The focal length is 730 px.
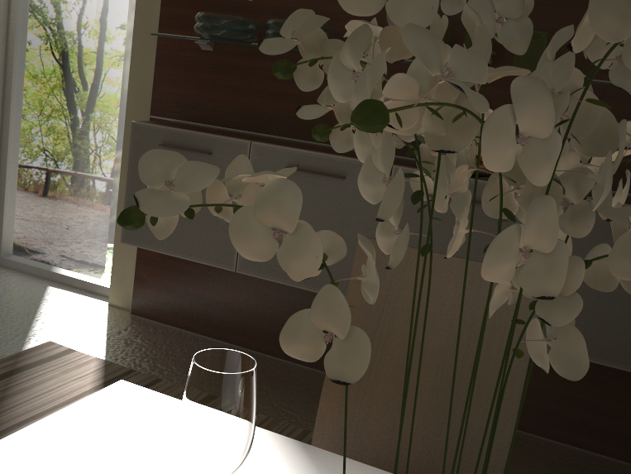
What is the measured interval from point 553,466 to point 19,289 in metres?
2.81

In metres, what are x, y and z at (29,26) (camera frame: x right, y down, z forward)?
(-1.62, -1.19, 4.04)

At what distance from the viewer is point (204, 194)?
3155 mm

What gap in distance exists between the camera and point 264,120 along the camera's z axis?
3.38m

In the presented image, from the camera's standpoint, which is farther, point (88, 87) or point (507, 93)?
point (88, 87)

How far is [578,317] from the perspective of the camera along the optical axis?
2.63m

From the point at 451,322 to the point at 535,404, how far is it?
1.90 metres

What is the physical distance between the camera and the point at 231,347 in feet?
11.8

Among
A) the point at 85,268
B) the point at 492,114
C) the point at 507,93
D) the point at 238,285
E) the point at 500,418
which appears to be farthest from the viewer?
the point at 85,268

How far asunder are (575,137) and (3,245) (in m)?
4.45

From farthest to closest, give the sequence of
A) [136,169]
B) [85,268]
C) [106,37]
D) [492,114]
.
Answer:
[85,268] > [106,37] > [136,169] > [492,114]

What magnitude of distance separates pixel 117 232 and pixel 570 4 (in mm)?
2423

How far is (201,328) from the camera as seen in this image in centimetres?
366

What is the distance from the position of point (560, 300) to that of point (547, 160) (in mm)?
80

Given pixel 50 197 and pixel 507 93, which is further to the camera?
pixel 50 197

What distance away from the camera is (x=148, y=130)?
3.22 metres

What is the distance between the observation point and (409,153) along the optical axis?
38 centimetres

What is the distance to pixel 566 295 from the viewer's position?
0.36 metres

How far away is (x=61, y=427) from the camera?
101 cm

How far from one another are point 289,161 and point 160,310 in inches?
48.8

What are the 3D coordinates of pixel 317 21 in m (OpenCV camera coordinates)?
(0.00, -0.12, 0.40)

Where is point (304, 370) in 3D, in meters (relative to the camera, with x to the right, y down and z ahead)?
(-0.05, 0.62, 3.43)

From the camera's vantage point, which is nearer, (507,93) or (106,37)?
(507,93)
